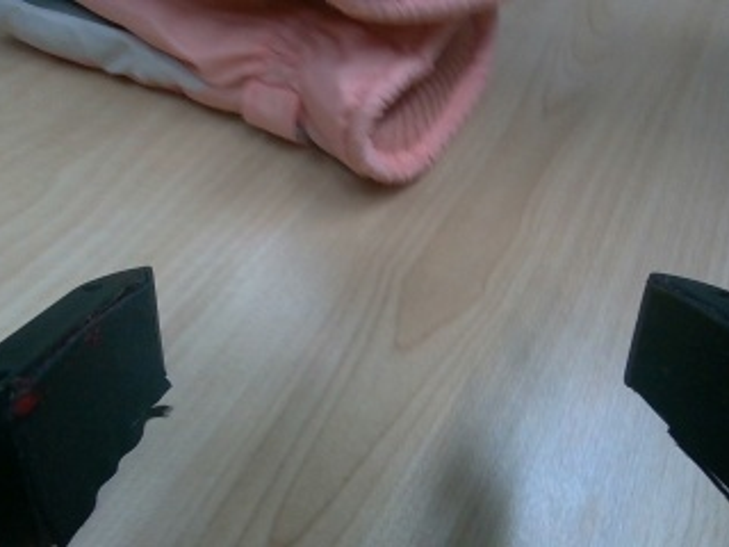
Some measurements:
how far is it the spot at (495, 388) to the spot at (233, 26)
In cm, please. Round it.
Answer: 15 cm
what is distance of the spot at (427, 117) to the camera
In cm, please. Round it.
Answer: 18 cm
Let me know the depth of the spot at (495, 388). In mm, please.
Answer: 134 mm
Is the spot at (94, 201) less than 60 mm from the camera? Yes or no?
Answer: no
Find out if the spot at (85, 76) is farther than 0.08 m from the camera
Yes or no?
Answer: yes
